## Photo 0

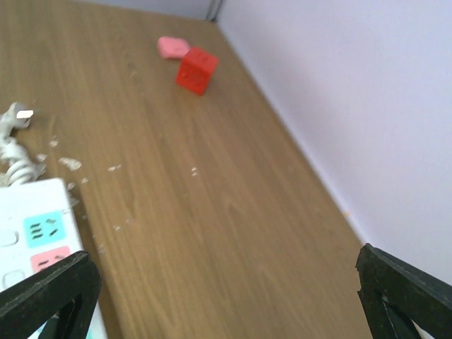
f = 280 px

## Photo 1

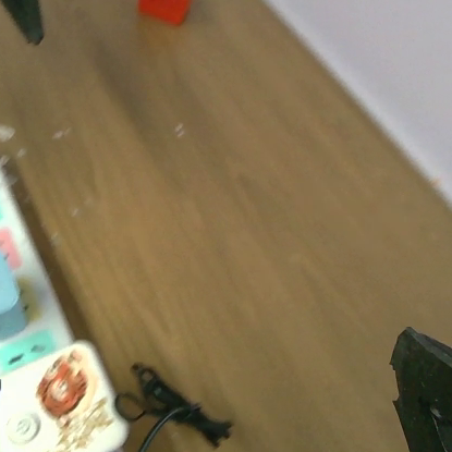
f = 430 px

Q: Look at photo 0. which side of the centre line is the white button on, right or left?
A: left
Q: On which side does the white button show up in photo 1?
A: left
